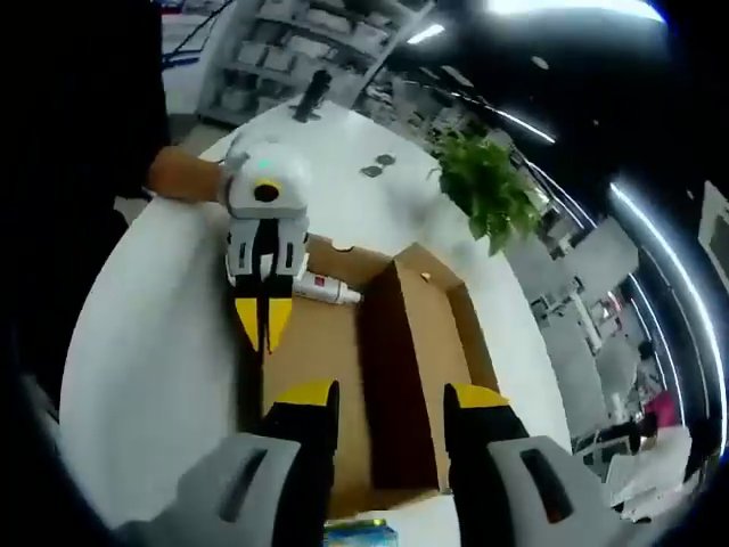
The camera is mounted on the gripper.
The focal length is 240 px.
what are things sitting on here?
a white table

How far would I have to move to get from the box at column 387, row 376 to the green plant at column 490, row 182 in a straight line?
About 50.9 cm, straight-line.

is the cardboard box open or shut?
the cardboard box is open.

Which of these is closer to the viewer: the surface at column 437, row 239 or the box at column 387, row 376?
Pretty sure it's the box at column 387, row 376.

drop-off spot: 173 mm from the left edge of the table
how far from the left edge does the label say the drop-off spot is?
the label says it's 173 mm from the left edge.

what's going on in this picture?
a wide-angle view over a white table shows a robot gripper with yellow tips near an open cardboard box with a white tube in it, with a leafy green plant and shelves beyond.

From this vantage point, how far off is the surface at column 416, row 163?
Looks like 114.6 cm.

